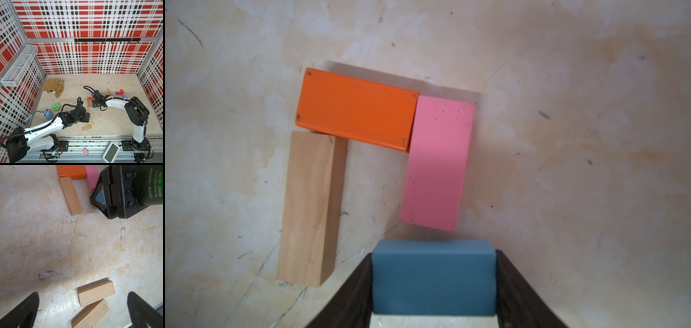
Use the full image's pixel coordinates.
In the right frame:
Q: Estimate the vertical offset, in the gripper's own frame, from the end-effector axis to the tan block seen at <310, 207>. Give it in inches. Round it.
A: up by 1
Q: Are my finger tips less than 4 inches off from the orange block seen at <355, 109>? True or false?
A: True.
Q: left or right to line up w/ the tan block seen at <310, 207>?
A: left
